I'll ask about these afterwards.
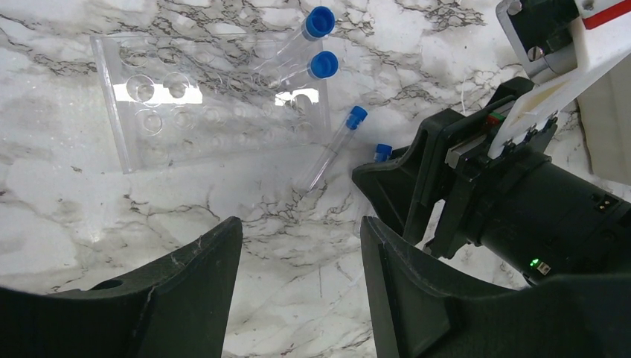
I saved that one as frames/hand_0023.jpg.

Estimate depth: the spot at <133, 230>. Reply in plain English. The spot at <133, 230> has a depth from the camera of 223 mm.
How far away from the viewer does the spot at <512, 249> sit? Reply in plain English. The range from the camera to the spot at <512, 249> is 160 mm.
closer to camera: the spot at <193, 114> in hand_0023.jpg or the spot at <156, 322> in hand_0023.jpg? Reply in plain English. The nearer to the camera, of the spot at <193, 114> in hand_0023.jpg and the spot at <156, 322> in hand_0023.jpg, is the spot at <156, 322> in hand_0023.jpg.
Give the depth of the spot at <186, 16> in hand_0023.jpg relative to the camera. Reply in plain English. The distance between the lens and the spot at <186, 16> in hand_0023.jpg is 212 mm.
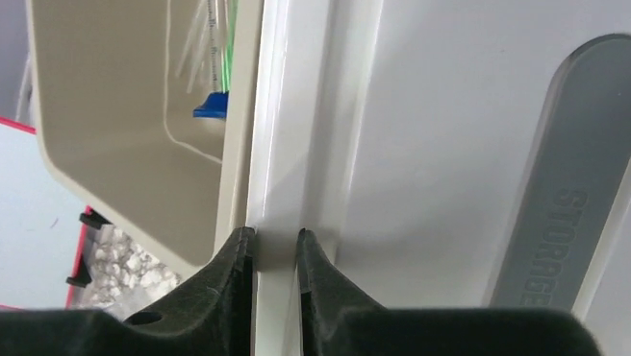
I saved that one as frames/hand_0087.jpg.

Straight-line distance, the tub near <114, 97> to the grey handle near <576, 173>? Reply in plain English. The distance separating the tub near <114, 97> and the grey handle near <576, 173> is roughly 290 mm.
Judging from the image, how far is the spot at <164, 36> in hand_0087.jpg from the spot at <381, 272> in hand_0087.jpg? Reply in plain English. A straight line from the spot at <164, 36> in hand_0087.jpg to the spot at <381, 272> in hand_0087.jpg would be 257 mm long.
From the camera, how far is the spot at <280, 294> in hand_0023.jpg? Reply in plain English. The depth of the spot at <280, 294> in hand_0023.jpg is 272 mm.
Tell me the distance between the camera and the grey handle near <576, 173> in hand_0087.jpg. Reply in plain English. The range from the camera to the grey handle near <576, 173> in hand_0087.jpg is 160 mm.
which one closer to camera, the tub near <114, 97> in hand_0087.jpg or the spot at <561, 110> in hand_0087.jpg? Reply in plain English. Of the tub near <114, 97> in hand_0087.jpg and the spot at <561, 110> in hand_0087.jpg, the camera is closer to the spot at <561, 110> in hand_0087.jpg.
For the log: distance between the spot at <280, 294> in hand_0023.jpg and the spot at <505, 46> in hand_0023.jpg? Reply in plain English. The spot at <280, 294> in hand_0023.jpg and the spot at <505, 46> in hand_0023.jpg are 319 mm apart.
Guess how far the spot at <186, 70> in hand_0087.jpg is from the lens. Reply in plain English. The distance from the camera to the spot at <186, 70> in hand_0087.jpg is 336 mm.
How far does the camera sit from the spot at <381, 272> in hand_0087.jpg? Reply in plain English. In camera coordinates, the spot at <381, 272> in hand_0087.jpg has a depth of 167 mm.
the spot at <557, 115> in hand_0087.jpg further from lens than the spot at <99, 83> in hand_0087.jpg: No
